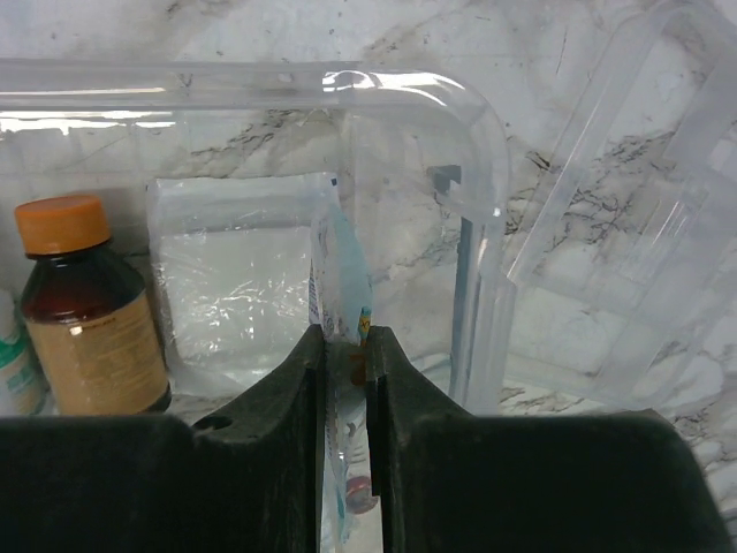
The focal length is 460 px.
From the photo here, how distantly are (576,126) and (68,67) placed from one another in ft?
0.77

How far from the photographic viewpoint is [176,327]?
0.21 m

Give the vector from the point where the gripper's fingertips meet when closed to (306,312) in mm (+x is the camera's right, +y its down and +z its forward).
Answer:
(-26, -1, 86)

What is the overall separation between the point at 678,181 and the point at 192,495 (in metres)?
0.31

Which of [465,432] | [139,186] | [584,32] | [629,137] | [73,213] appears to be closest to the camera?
[465,432]

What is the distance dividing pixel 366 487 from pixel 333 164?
200 mm

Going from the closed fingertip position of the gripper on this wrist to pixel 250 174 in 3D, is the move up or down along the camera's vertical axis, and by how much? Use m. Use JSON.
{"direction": "up", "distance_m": 0.066}

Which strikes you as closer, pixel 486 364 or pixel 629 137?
pixel 629 137

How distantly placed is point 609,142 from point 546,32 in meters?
0.07

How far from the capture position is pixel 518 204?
0.25 m

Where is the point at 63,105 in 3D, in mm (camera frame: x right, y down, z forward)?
(-123, -70, 180)

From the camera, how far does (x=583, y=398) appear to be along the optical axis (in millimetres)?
317

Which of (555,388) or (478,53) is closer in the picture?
(478,53)

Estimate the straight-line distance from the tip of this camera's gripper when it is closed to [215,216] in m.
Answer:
0.10

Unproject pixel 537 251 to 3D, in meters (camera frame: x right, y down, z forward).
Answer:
(0.096, -0.015, 0.261)

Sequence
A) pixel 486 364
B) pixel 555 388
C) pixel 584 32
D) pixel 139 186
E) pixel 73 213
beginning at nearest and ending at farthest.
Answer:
pixel 73 213 < pixel 139 186 < pixel 584 32 < pixel 486 364 < pixel 555 388

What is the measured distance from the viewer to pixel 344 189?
220mm

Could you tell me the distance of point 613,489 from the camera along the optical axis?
31 mm

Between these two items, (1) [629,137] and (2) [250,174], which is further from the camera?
(1) [629,137]

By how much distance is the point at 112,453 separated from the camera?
0.03 m

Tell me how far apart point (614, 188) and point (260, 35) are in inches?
8.04

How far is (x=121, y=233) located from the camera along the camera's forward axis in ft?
0.67

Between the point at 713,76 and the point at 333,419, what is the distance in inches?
10.82

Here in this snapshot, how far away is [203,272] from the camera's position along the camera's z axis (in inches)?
8.35

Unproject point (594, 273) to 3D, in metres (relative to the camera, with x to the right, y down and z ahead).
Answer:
(0.138, -0.003, 0.277)

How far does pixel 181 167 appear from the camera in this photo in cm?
19.9

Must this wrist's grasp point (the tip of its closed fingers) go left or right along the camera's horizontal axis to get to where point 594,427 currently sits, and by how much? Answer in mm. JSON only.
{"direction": "right", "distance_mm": 24}
